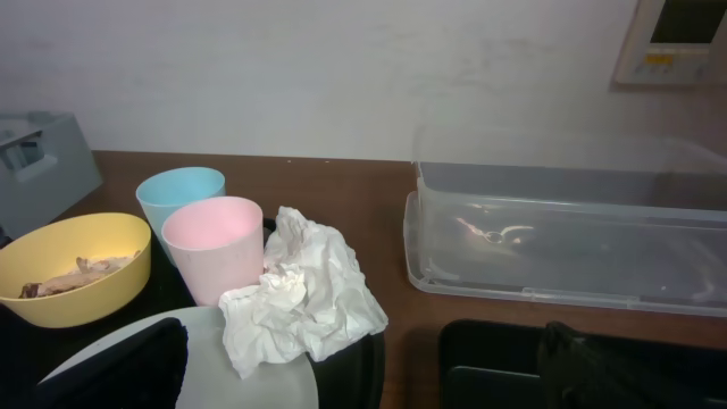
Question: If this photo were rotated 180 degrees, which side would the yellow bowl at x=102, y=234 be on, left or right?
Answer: right

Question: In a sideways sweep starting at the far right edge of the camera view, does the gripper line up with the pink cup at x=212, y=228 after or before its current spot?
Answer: after

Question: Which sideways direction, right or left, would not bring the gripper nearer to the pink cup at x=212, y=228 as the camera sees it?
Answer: right

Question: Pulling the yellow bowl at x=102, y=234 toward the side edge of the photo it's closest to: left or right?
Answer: left

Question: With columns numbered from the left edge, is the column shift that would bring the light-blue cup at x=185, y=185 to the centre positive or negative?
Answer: positive

